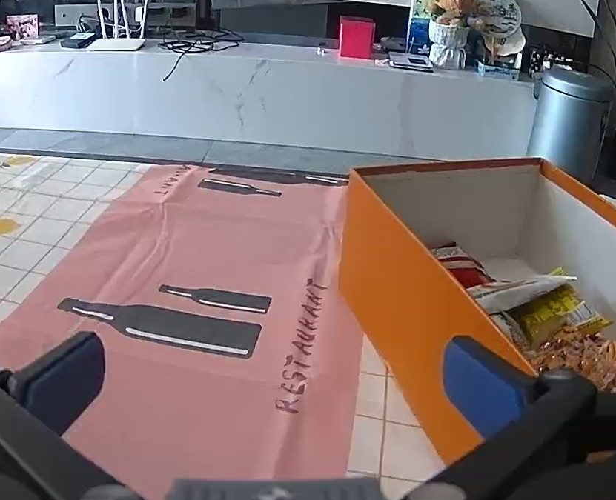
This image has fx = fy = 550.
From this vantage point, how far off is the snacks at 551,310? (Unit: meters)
0.401 m

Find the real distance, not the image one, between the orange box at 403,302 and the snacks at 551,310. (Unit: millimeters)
125 mm

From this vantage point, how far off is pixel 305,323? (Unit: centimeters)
45.6 cm

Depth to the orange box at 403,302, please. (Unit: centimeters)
38.4 cm

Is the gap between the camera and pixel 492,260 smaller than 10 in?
no

